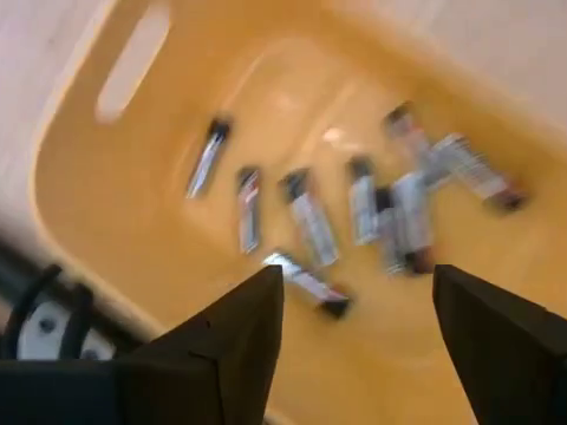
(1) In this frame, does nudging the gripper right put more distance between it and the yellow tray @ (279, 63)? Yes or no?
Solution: yes
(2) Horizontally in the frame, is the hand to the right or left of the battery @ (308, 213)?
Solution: right
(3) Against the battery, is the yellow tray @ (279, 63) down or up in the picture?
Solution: up
